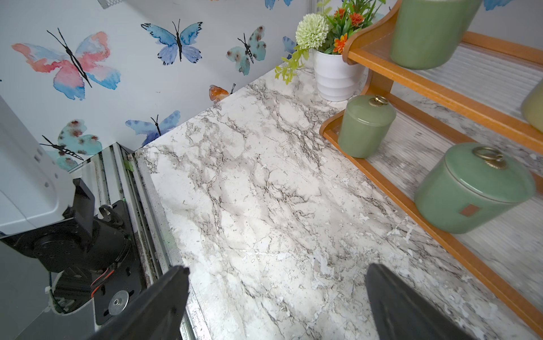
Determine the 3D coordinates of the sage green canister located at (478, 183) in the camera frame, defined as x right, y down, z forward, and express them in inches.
(8.7, 0.6, 8.0)
